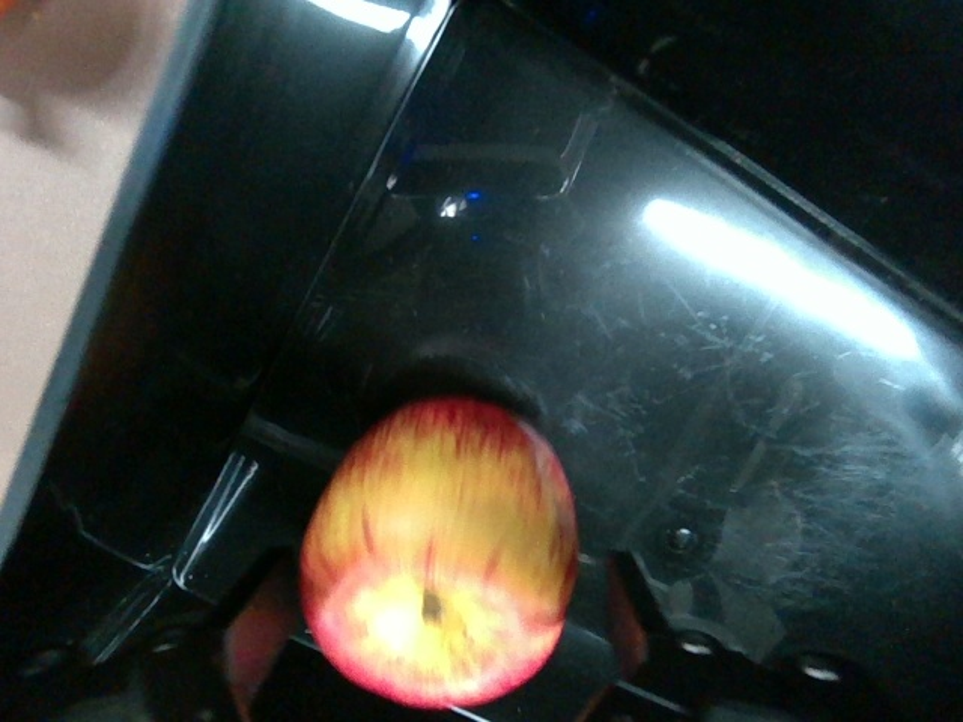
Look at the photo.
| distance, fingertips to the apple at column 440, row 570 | 0.045 m |
